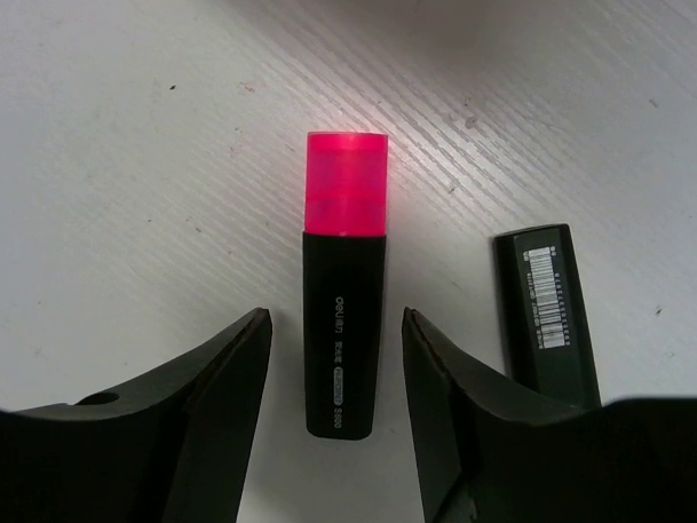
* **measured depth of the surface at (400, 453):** 0.17 m.
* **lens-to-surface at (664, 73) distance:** 0.14 m.
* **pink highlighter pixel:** (346, 299)
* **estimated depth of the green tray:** Not in this picture.
